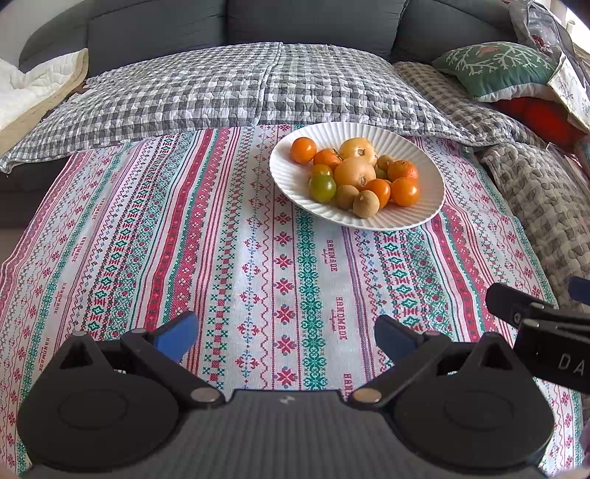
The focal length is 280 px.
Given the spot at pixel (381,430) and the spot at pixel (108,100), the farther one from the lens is the spot at pixel (108,100).
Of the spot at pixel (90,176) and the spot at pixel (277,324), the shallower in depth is the spot at pixel (277,324).
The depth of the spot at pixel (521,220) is 0.31 metres.
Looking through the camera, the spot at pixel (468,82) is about 0.43 metres away.
